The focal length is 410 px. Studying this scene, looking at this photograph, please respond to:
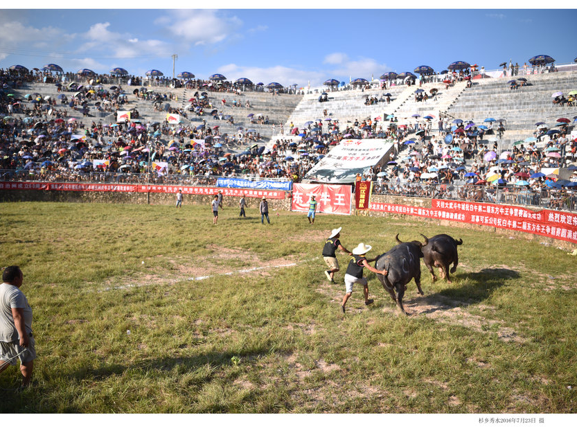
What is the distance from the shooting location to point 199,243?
16.5m

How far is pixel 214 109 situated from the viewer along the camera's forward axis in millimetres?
51085

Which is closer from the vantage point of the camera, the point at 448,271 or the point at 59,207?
the point at 448,271

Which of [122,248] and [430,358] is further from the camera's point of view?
[122,248]

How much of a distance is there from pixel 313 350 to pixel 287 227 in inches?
559

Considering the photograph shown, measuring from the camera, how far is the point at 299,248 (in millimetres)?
15846

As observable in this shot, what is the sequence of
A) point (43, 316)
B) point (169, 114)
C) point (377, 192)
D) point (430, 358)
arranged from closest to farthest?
point (430, 358), point (43, 316), point (377, 192), point (169, 114)

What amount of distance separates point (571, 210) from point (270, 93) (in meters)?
47.0

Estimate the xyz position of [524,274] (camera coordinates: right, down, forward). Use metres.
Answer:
(6.97, 1.72, 12.11)

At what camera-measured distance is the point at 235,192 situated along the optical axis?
33.4 meters

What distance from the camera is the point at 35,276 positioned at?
11.2 meters

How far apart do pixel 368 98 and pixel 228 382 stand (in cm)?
4706

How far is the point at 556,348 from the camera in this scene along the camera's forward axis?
23.6 ft

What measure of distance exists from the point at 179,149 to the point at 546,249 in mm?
34352

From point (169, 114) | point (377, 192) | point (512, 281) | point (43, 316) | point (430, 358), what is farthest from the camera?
point (169, 114)

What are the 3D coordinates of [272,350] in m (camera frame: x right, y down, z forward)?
(-0.28, 2.33, 7.12)

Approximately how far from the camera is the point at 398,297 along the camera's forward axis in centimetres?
888

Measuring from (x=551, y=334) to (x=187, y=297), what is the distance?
7659 mm

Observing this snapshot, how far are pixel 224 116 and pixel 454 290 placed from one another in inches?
1757

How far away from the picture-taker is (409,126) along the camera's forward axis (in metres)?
40.0

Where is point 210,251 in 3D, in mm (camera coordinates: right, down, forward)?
(-2880, 1310, 15167)

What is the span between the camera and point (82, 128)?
45307 mm

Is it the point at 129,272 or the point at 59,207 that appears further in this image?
the point at 59,207
